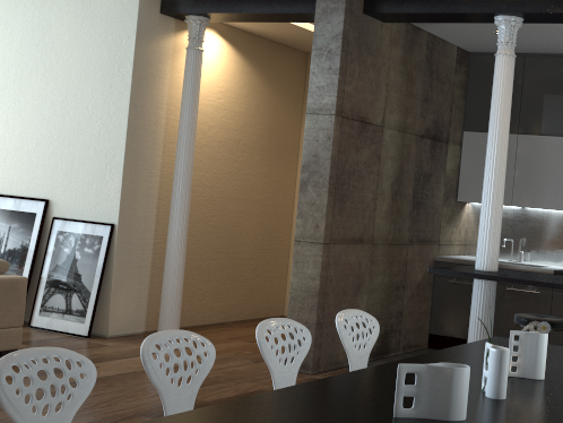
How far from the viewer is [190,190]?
9.14 metres

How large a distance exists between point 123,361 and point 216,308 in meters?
2.51

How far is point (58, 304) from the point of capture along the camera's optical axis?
9.02 meters

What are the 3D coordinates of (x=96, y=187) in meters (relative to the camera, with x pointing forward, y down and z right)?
(9.03, -0.22, -1.62)

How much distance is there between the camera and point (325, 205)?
7824 millimetres

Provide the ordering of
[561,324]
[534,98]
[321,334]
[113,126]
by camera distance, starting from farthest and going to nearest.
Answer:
[534,98] > [113,126] > [321,334] > [561,324]

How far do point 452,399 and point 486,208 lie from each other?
4.64 m

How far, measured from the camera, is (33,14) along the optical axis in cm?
951

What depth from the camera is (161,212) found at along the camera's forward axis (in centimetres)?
938

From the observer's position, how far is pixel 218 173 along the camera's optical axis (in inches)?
398

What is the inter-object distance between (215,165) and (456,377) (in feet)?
23.3

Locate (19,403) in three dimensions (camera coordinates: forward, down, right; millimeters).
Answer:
(3072, 566, -769)

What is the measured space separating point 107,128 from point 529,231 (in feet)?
14.1

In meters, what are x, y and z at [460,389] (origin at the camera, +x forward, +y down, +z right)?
(3.09, 0.55, 0.56)

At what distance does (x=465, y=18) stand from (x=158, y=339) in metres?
4.91

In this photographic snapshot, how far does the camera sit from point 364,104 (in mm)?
8198

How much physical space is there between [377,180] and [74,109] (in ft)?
9.29

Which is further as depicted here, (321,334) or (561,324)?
(321,334)

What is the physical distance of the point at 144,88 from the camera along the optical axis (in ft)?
29.6

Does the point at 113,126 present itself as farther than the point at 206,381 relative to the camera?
Yes

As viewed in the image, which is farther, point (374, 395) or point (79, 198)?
point (79, 198)

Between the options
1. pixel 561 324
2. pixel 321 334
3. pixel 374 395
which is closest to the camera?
pixel 374 395

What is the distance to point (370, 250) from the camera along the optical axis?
336 inches
